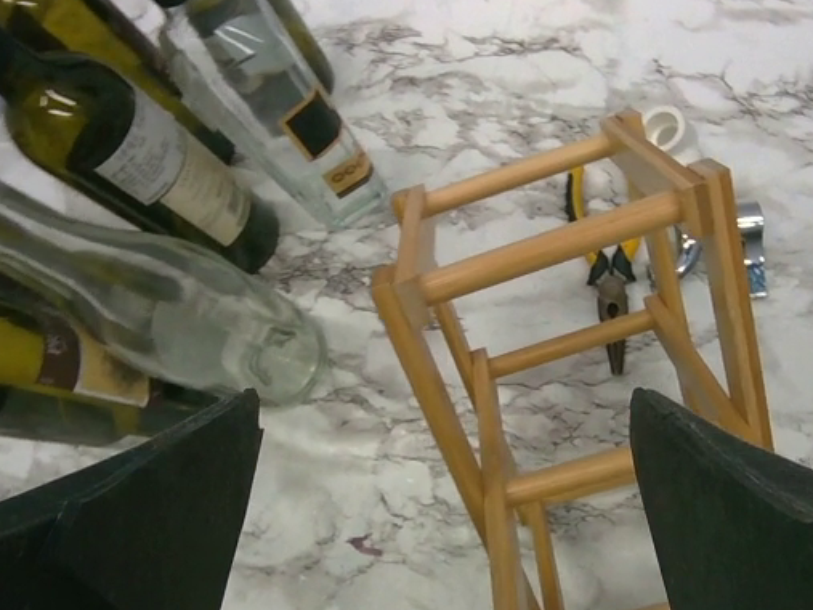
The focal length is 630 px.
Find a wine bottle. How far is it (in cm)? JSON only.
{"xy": [88, 127], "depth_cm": 35.1}
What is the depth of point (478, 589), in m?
0.418
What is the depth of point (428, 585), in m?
0.426
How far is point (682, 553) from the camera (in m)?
0.113
